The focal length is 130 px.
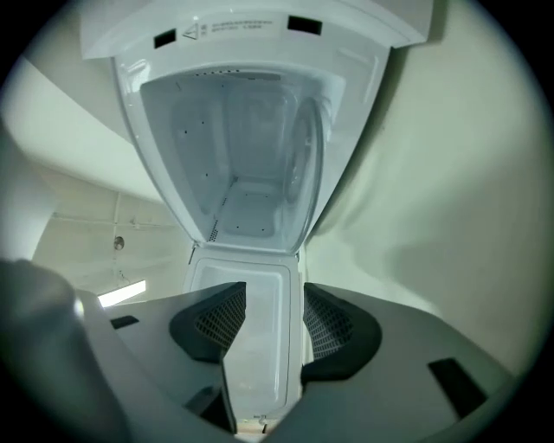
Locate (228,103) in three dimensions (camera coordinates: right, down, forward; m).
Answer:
(-0.120, -0.295, 0.249)

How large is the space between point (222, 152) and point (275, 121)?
0.166 meters

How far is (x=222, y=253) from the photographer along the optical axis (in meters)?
0.267

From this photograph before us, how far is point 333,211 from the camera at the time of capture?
18.2cm

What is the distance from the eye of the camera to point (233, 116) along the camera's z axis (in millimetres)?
278

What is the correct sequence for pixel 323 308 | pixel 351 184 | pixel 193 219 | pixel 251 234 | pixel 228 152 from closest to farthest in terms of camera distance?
pixel 323 308 → pixel 351 184 → pixel 193 219 → pixel 251 234 → pixel 228 152

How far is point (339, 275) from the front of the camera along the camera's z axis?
15.2cm

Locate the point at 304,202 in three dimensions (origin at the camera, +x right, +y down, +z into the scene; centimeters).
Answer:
(4.3, -2.8, 19.5)

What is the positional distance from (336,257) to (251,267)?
17.1cm

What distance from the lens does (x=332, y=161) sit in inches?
4.70

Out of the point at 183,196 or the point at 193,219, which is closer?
the point at 183,196

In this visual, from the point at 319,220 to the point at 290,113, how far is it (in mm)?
281

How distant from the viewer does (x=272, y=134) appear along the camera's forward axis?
32.6cm

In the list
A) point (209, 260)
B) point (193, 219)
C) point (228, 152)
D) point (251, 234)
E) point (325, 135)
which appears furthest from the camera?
point (228, 152)

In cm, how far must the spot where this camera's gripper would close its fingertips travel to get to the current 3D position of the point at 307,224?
12.0

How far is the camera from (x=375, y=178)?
103 millimetres

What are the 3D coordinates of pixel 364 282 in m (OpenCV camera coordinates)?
(0.087, 0.060, 0.107)

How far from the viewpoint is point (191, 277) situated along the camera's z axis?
22.8 centimetres

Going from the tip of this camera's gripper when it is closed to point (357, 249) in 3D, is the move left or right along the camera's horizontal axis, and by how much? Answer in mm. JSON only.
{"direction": "right", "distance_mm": 94}

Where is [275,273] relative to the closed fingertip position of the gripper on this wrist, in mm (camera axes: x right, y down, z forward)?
(6, 57, 156)

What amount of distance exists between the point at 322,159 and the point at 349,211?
7.0 cm

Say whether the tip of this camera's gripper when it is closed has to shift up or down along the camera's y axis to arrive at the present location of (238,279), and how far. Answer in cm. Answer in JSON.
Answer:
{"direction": "down", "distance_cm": 6.9}

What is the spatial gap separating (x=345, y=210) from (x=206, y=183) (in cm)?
27.4

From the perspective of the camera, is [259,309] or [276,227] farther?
[276,227]

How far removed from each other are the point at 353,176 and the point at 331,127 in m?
0.065

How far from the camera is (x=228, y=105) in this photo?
25.4 centimetres

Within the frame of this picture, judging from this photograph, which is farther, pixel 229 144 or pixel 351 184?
pixel 229 144
